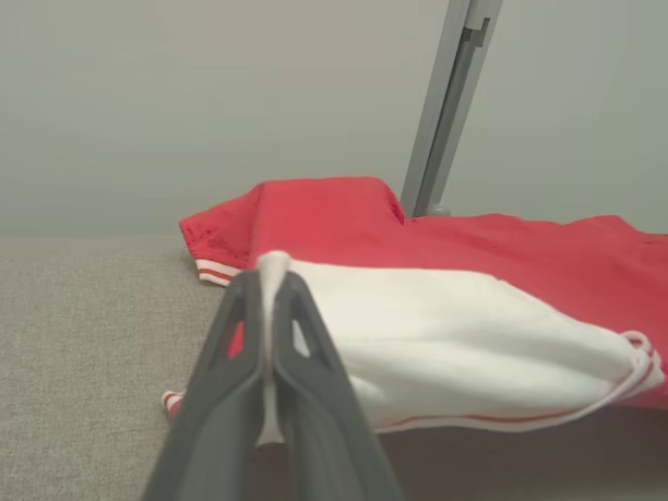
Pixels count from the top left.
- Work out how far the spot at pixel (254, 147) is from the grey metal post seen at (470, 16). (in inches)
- roughly 12.2 in
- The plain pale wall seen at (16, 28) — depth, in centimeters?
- It's 50.3 cm away.
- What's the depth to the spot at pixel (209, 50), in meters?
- The camera is 0.579 m from the spot at pixel (209, 50).
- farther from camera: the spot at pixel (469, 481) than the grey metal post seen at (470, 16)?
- Nope
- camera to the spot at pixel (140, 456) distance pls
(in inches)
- About 8.9 in from the camera.
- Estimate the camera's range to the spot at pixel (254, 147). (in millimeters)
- I'd estimate 655 mm.
